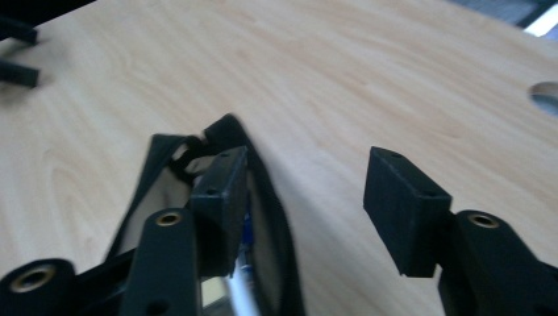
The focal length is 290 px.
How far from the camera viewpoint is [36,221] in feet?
0.772

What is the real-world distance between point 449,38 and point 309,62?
0.163m

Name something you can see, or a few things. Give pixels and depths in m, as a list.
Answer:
- pouch (270, 198): 0.148 m
- desk (369, 79): 0.297 m

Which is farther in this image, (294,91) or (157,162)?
(294,91)

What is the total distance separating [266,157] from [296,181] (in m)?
0.036

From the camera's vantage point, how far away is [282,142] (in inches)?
10.24

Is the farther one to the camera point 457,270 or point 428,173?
point 428,173

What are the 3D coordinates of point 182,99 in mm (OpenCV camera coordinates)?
(-102, -62, 302)

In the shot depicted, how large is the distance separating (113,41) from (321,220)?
0.356 m

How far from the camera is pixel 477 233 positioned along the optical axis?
6.4 cm

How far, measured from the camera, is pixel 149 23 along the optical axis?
1.285 ft

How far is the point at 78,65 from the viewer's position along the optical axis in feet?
1.154

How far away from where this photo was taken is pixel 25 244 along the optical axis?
22.5 cm

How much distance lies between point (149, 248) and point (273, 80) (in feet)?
0.878

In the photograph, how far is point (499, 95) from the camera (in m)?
0.272

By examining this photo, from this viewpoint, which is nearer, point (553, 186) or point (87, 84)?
point (553, 186)

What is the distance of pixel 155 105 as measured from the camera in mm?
300

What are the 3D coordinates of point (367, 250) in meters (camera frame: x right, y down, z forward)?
(0.063, 0.066, 0.202)
